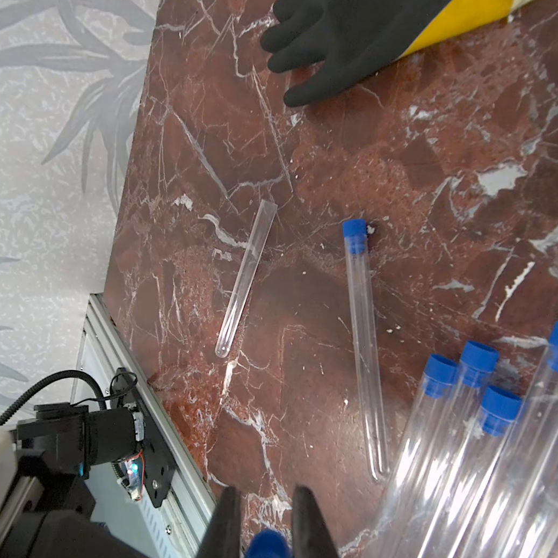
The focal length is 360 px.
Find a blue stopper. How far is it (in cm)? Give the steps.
Position in the image: (502, 403)
Opposite edges: (490, 435), (506, 391)
Apparent size = sqrt((506 - 490)^2 + (435 - 391)^2) = 47 px
Real size ≈ 2.2 cm
Distance from the camera = focal length * real size / apparent size = 360 * 2.2 / 47 = 16.9 cm
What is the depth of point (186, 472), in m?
0.412
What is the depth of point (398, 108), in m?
0.236
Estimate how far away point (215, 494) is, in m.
0.370
